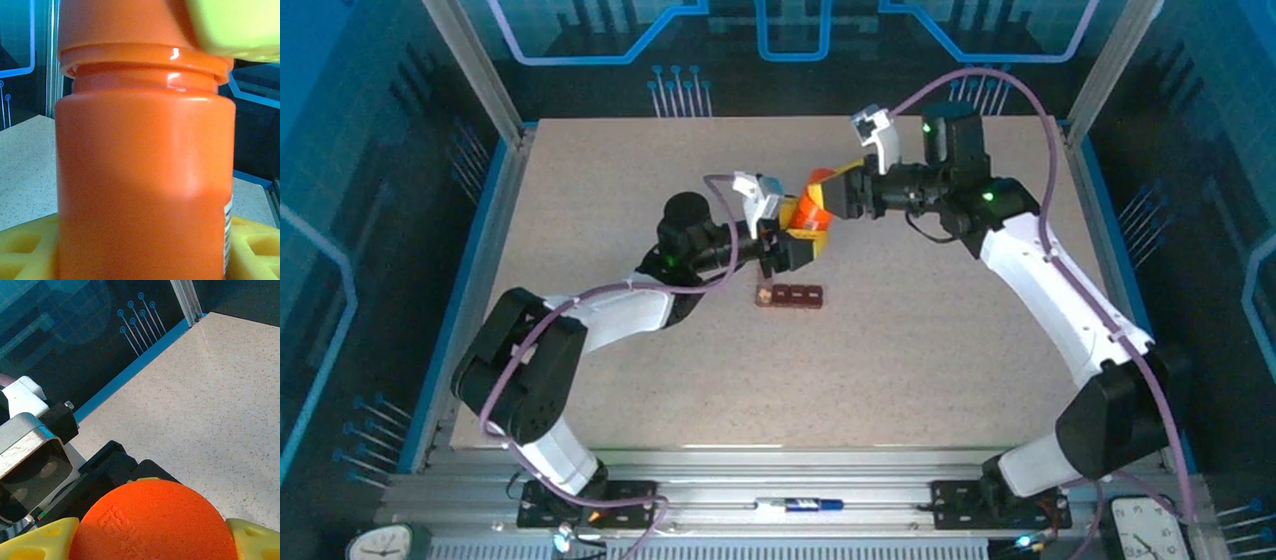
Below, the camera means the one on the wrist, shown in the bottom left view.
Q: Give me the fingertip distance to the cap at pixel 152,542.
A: roughly 0.018 meters
